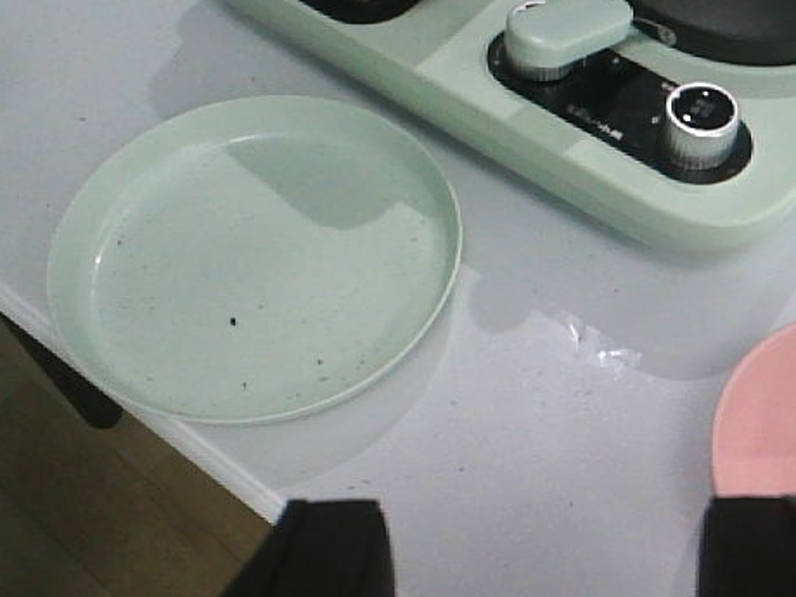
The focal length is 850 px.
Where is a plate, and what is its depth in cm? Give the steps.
Position in the image: (256, 256)
Edges: (48, 275), (460, 244)
Size in pixels = sqrt((460 - 48)**2 + (275 - 244)**2) = 413 px
True size ~ 18.2 cm
Distance from the camera = focal length * true size / size in pixels = 850 * 18.2 / 413 = 37.5 cm
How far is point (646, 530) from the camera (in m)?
0.347
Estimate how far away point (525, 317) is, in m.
0.397
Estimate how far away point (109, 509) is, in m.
1.151
